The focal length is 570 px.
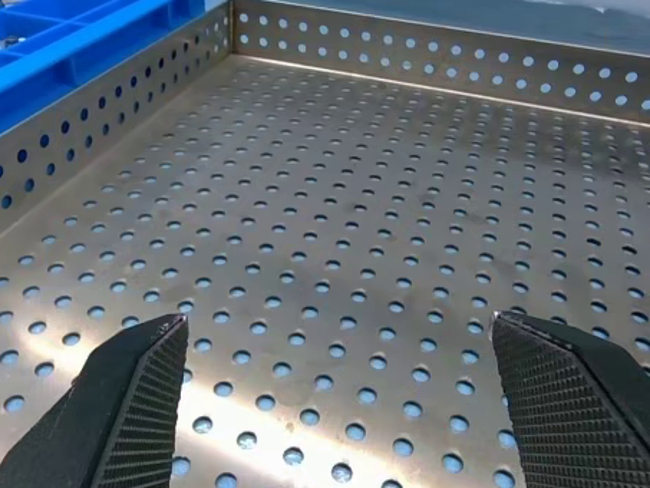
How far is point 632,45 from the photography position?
0.526 meters

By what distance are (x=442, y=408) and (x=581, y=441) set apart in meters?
0.132

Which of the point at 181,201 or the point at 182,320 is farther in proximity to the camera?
the point at 181,201

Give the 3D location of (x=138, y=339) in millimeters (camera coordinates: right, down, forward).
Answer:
(-28, 14, 84)

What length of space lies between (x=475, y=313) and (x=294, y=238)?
8.9cm

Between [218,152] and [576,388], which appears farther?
[218,152]

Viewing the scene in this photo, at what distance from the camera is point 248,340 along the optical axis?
22.1 cm

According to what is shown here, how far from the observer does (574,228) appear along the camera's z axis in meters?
0.305

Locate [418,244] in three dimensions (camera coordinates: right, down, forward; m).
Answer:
(0.045, 0.001, 0.284)

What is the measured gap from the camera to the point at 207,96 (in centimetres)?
39.9

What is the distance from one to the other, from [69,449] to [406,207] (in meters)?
0.259

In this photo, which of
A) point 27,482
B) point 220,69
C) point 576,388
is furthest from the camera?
point 220,69

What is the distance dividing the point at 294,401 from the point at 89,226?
141 mm

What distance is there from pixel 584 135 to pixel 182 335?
367 millimetres

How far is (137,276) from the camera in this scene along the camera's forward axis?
9.61 inches

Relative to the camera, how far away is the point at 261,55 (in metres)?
0.457

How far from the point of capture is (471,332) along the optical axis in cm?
23.6

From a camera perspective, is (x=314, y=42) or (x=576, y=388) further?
(x=314, y=42)

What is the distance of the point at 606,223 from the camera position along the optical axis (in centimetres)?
31.1

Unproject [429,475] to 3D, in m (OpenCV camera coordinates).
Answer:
(0.033, 0.074, 0.183)

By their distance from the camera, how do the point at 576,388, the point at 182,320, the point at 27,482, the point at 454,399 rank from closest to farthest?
the point at 27,482 < the point at 576,388 < the point at 182,320 < the point at 454,399

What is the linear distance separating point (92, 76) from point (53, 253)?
0.376 feet

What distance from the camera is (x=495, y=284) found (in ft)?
0.861
